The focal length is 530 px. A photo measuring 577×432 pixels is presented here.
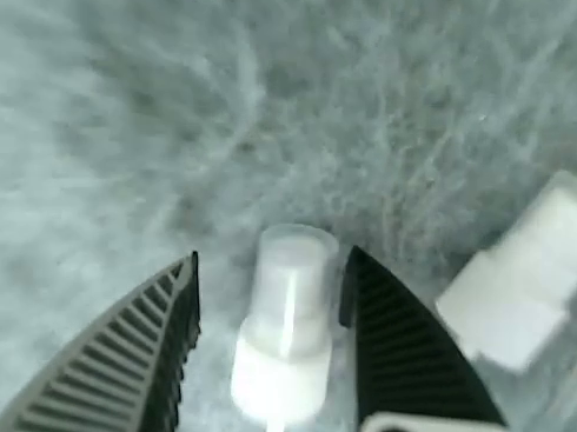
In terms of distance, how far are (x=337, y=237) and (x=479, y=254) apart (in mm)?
33

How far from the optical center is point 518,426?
158 mm

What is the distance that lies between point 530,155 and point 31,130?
11.4 centimetres

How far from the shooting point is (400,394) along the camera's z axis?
8.8cm

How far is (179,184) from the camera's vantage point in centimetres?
12.4

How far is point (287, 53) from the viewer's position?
0.115 meters

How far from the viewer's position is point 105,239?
0.127 meters

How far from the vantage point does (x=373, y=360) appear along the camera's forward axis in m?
0.095

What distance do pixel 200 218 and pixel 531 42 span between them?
0.084 meters

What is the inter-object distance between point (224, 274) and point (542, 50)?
0.089 m

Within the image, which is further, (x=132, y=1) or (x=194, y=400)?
(x=194, y=400)

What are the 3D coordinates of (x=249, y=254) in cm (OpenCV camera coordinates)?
(-1.0, 1.0, 13.2)

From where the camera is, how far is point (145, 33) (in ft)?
0.365

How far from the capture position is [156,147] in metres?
0.120

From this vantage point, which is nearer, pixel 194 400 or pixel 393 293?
pixel 393 293

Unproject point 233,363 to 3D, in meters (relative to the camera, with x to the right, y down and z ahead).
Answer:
(-0.015, 0.040, 0.144)

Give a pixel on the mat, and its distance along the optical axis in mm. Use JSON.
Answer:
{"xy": [119, 104], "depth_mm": 116}
